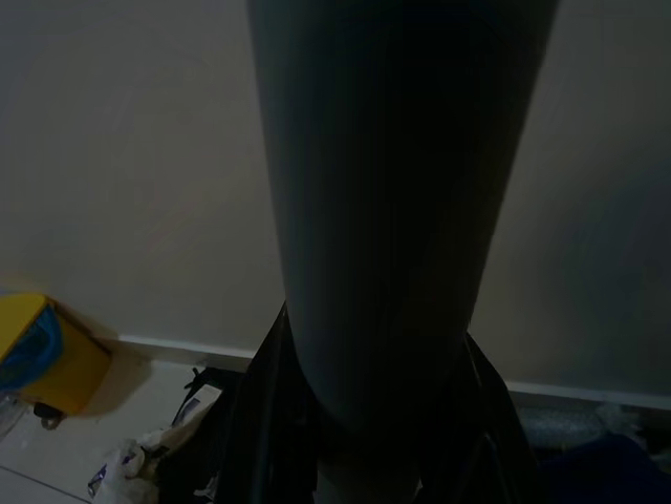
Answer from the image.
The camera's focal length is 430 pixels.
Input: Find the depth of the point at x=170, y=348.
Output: About 23.1 in.
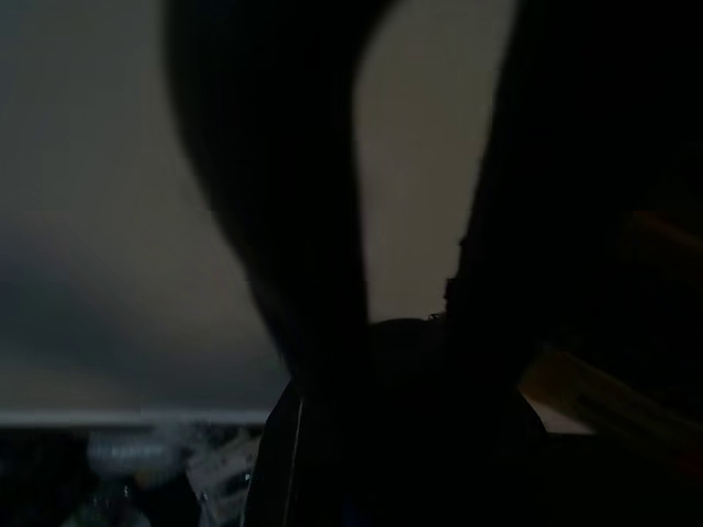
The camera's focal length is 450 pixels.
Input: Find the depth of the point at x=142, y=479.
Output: About 14.3 in.
